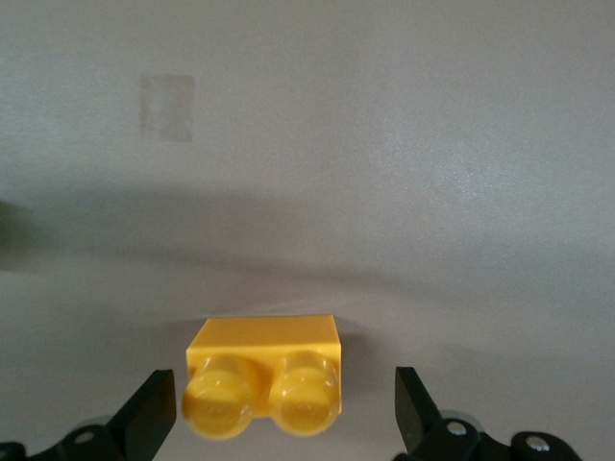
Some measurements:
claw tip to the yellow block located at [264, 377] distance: 20 mm.
